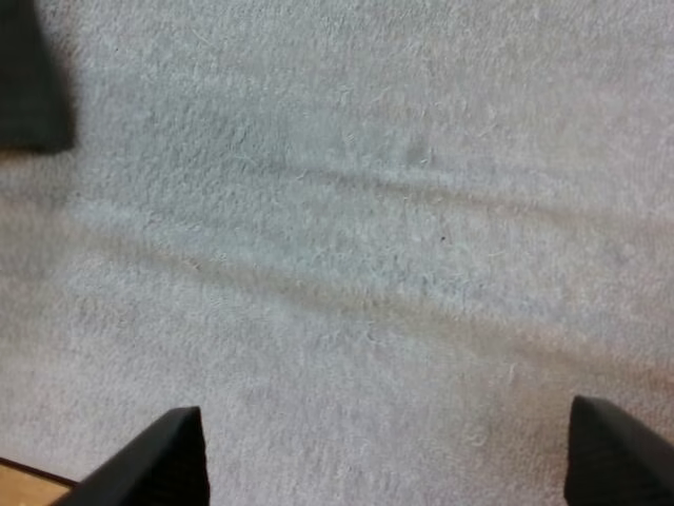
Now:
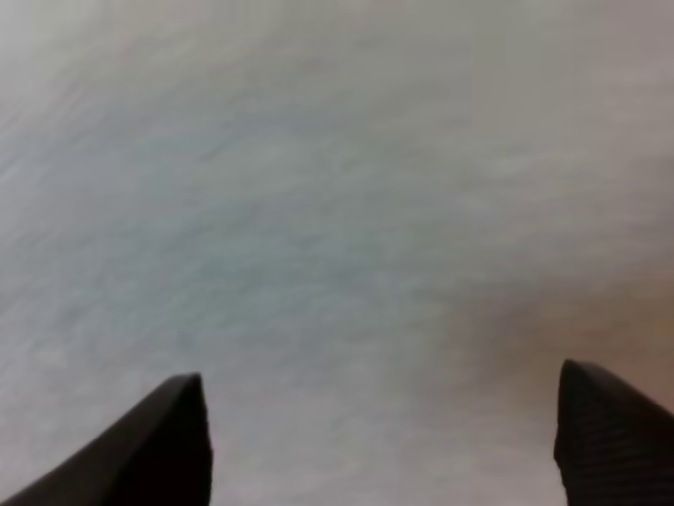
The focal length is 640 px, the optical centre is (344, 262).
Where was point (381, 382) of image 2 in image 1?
[623, 32]
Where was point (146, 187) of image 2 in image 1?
out of view
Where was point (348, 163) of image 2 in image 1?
out of view
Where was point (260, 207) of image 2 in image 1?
out of view
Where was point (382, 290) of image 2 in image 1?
out of view
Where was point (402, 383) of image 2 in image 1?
[644, 37]
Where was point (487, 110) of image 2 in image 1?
out of view
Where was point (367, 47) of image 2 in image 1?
out of view
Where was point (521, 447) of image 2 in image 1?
out of view
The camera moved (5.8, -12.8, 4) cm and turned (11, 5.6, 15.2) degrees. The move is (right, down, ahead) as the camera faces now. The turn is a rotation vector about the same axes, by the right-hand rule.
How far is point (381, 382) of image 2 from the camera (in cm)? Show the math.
Same point in image 1: (623, 32)
Lens distortion: small
With the camera's turn undone = (623, 32) rotated by (-11, -5.6, -15.2) degrees = (491, 116)
Parallax in y = 116 - 382 = -266 px
Pixels from centre = 116 - 262 = -146 px
Depth = (focal length · move down - pixels from centre · move ahead) / parallax = (640 · (-12.8) - (-146) · 4) / (-266) = (-8192 - (-584)) / (-266) = -7608 / (-266) = 28.6 cm
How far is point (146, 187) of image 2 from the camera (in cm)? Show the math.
Same point in image 1: out of view, so can't triangulate
Estimated depth ≈ 34.3 cm
